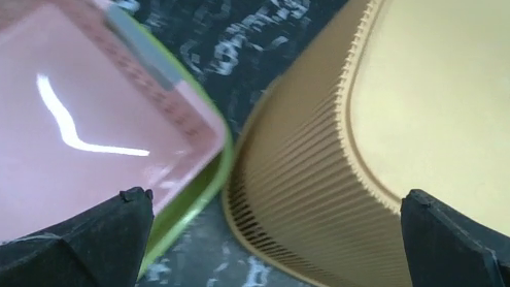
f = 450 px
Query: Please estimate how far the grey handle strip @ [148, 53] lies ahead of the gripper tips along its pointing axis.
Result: The forward distance from the fingertips along the tool axis to the grey handle strip @ [148, 53] is 211 mm.
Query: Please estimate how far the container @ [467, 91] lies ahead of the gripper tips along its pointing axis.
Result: The forward distance from the fingertips along the tool axis to the container @ [467, 91] is 101 mm.
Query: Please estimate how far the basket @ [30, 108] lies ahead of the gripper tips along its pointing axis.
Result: The forward distance from the fingertips along the tool axis to the basket @ [30, 108] is 211 mm.
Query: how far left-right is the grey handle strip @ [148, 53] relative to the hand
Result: The sideways correction needed to align the end effector with the grey handle strip @ [148, 53] is 110 mm left.
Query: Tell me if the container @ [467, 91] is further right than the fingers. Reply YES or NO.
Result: YES
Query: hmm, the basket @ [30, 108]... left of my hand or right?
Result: From the hand's current position, the basket @ [30, 108] is to the left.
